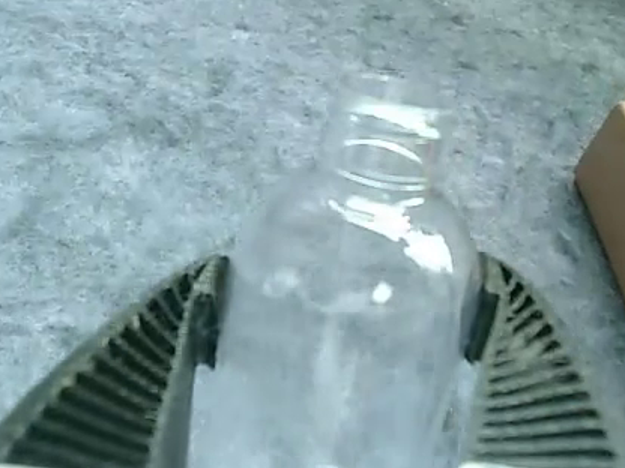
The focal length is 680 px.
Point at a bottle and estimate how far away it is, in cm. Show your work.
Location: (355, 282)
Edge pixels: (229, 279), (464, 317)
Apparent size = √((464 - 229)² + (317 - 279)²) = 238 px
Real size ≈ 4.0 cm
Distance from the camera = focal length · real size / apparent size = 680 · 4.0 / 238 = 11.4 cm
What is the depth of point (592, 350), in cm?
20.6
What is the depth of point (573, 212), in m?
0.24
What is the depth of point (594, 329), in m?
0.21
